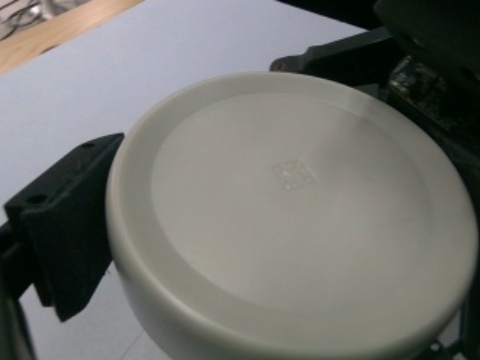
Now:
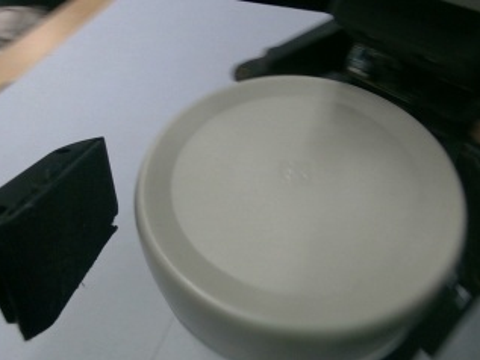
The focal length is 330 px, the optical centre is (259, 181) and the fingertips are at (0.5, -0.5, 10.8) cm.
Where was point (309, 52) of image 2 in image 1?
[352, 57]
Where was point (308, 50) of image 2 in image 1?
[351, 55]
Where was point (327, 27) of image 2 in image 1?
[377, 32]
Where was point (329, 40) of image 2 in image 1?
[376, 46]
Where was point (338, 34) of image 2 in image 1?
[387, 41]
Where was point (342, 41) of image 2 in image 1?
[393, 53]
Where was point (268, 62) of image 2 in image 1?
[306, 61]
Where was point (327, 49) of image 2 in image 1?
[374, 59]
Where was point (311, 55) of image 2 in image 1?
[354, 62]
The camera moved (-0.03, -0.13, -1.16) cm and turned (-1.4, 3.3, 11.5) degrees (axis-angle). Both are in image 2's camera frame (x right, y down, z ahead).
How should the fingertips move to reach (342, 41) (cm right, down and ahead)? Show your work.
In image 1: (393, 53)
Lens distortion: small
Corrected for the turn = (393, 53) rotated by (1.4, -3.3, -11.5) degrees = (344, 24)
Disparity in y = 24 − 41 = -17 px
Pixels from centre = 24 − 181 = -157 px
Depth = (focal length × move down − pixels from centre × move ahead) ÷ disparity = (330 × (-0.13) − (-157) × (-1.16)) ÷ (-17) = (-42.9 − 182.12) ÷ (-17) = -225.02 ÷ (-17) = 13.2 cm
Right of the camera = (x − centre x) × depth ÷ focal length = (342 − 259) × 13.2 ÷ 330 = 3.3 cm
Down from the camera = (y − centre y) × depth ÷ focal length = (41 − 181) × 13.2 ÷ 330 = -5.6 cm
Offset = (right, down, depth) − fingertips = (3.3, -5.6, 13.2) − (0.5, -0.5, 10.8) = (2.8, -5.1, 2.4) cm
Between the fingers? no
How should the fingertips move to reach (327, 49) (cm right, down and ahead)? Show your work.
In image 1: (374, 59)
Lens distortion: small
Corrected for the turn = (374, 59) rotated by (1.4, -3.3, -11.5) degrees = (327, 33)
Disparity in y = 33 − 49 = -16 px
Pixels from centre = 33 − 181 = -148 px
Depth = (focal length × move down − pixels from centre × move ahead) ÷ disparity = (330 × (-0.13) − (-148) × (-1.16)) ÷ (-16) = (-42.9 − 171.68) ÷ (-16) = -214.58 ÷ (-16) = 13.4 cm
Right of the camera = (x − centre x) × depth ÷ focal length = (327 − 259) × 13.4 ÷ 330 = 2.8 cm
Down from the camera = (y − centre y) × depth ÷ focal length = (49 − 181) × 13.4 ÷ 330 = -5.4 cm
Offset = (right, down, depth) − fingertips = (2.8, -5.4, 13.4) − (0.5, -0.5, 10.8) = (2.3, -4.9, 2.6) cm
Between the fingers? no
